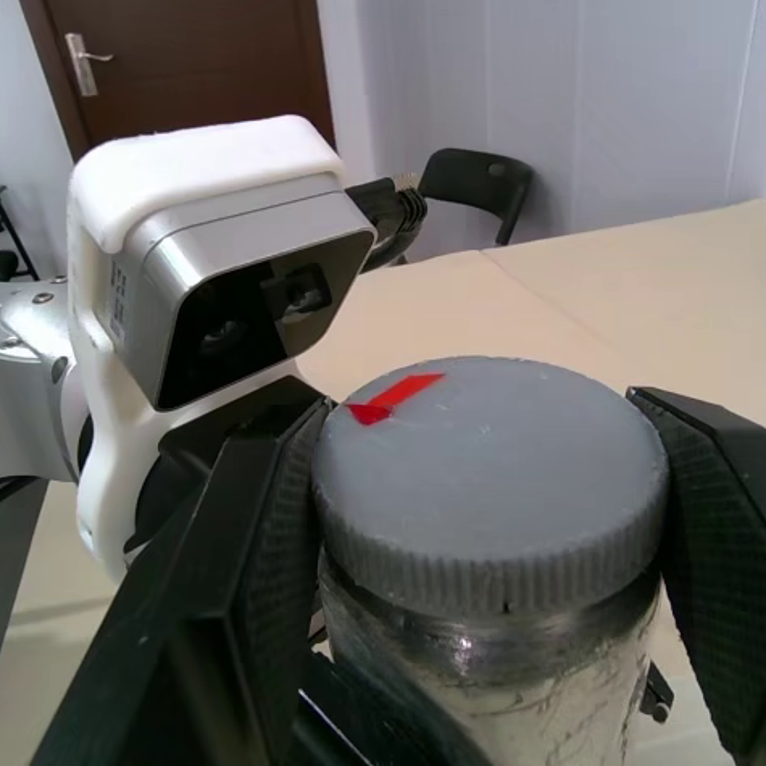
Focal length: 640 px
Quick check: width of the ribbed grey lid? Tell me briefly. About 4.4 cm, judging by the image.
